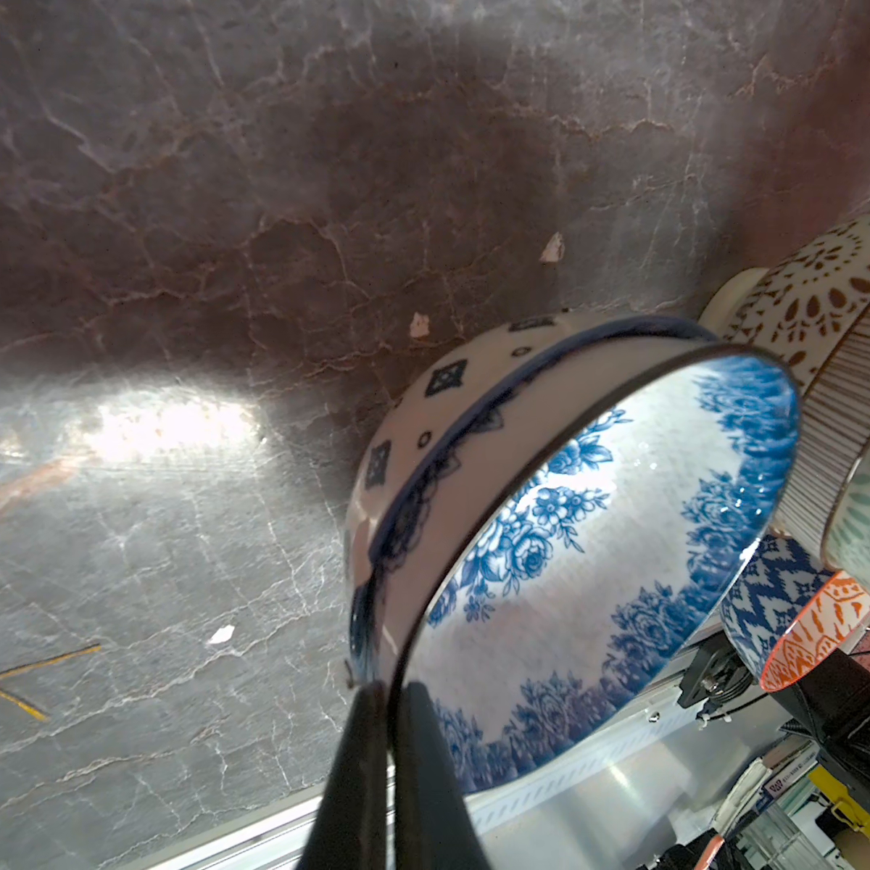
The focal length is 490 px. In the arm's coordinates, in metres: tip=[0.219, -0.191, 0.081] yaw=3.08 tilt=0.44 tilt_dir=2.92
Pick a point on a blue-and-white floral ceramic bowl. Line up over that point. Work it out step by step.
Blue-and-white floral ceramic bowl: at (563, 539)
Spot straight below the gripper: (294, 494)
Gap right in the image ≈ 0.079 m
Gap up in the image ≈ -0.019 m
Image right, in the arm's axes = (cos(yaw), sin(yaw)) = (cos(3.08), sin(3.08)) = (-0.998, 0.062)
Image up, in the arm's axes = (-sin(yaw), cos(yaw)) = (-0.062, -0.998)
Move = gap right · image right + gap up · image up = 0.079 · (-0.998, 0.062) + (-0.019) · (-0.062, -0.998) = (-0.078, 0.024) m
Goal = tip + move = (0.219, -0.191) + (-0.078, 0.024) = (0.141, -0.167) m
Length of the move = √((-0.078)² + 0.024²) = 0.082 m
Lined up already (within 0.02 m)? 0.082 ≥ 0.02, so no
